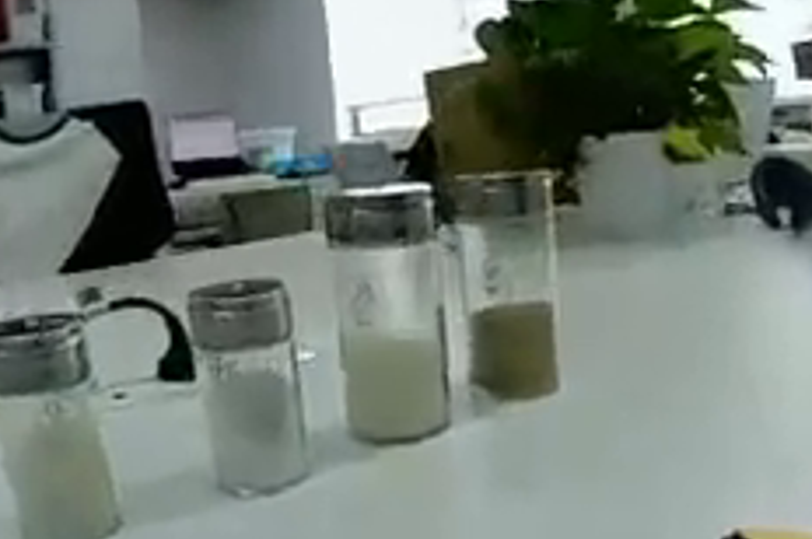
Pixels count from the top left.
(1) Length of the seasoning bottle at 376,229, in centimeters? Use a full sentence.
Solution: Judging from the image, the seasoning bottle at 376,229 is about 12.1 centimeters long.
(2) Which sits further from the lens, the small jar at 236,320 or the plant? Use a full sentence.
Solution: For the plant versus the small jar at 236,320, the deeper object is the plant.
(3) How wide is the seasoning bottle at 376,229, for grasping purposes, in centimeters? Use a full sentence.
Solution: The real-world width of the seasoning bottle at 376,229 is close to 5.0 centimeters.
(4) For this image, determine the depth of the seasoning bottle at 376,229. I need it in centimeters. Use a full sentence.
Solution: The picture puts the seasoning bottle at 376,229 at a depth of 33.5 centimeters.
